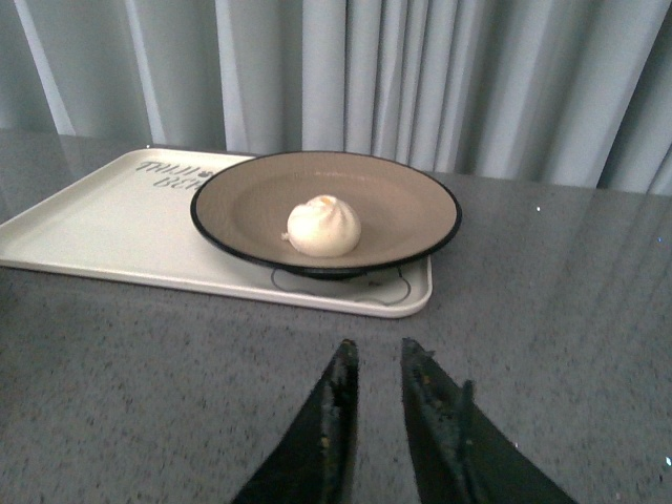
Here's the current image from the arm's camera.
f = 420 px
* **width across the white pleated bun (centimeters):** 6
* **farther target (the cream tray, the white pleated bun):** cream tray
